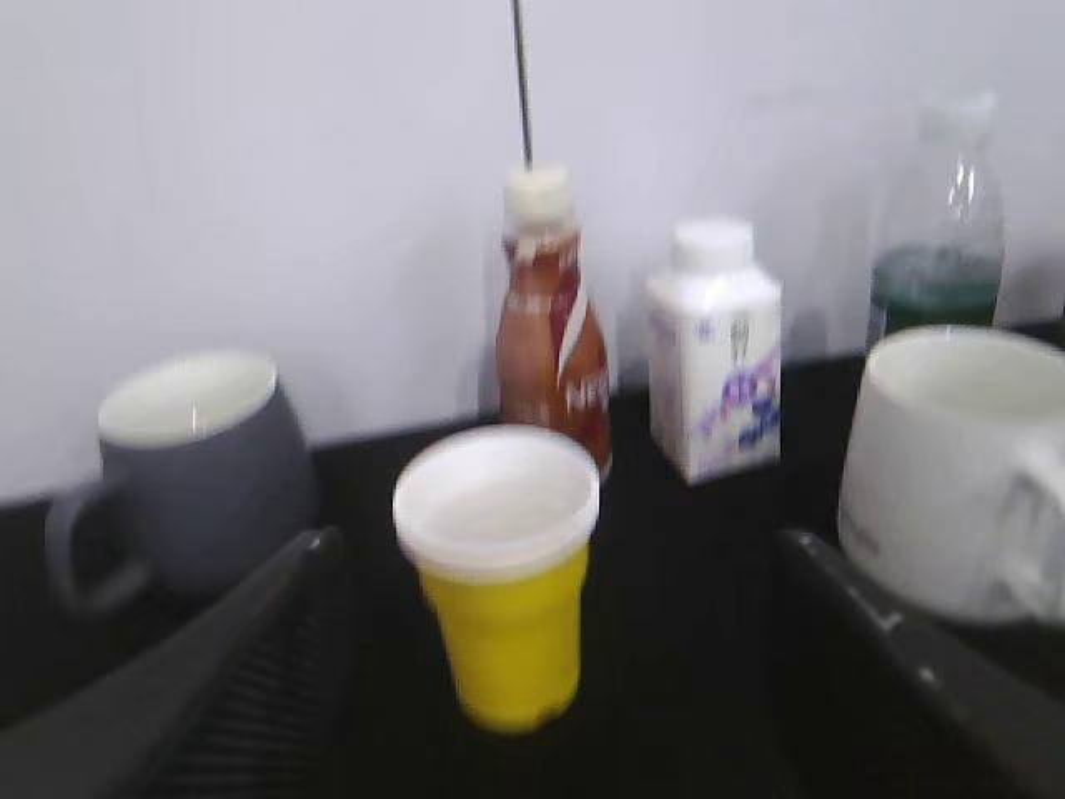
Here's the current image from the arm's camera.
Prompt: Width of the cup located at (496, 503) please.
Response: 2.1 in.

Prompt: How long do you think the cup located at (496, 503) is?
Response: 4.1 in.

Prompt: Please tell me the depth of the cup located at (496, 503) as seen from the camera.
Response: 11.5 in.

